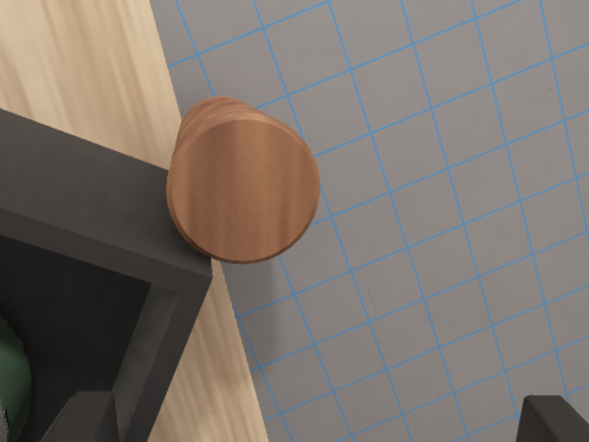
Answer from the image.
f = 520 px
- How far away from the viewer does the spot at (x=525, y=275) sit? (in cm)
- 21.2 centimetres
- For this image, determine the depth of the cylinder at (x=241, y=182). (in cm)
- 9.5 centimetres
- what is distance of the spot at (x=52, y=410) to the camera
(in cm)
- 18.6 centimetres
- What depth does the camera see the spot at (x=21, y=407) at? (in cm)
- 16.5 centimetres
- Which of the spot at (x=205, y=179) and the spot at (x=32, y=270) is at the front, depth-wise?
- The spot at (x=205, y=179)
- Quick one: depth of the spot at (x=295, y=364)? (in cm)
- 20.4 centimetres
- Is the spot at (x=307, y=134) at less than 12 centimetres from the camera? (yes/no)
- No
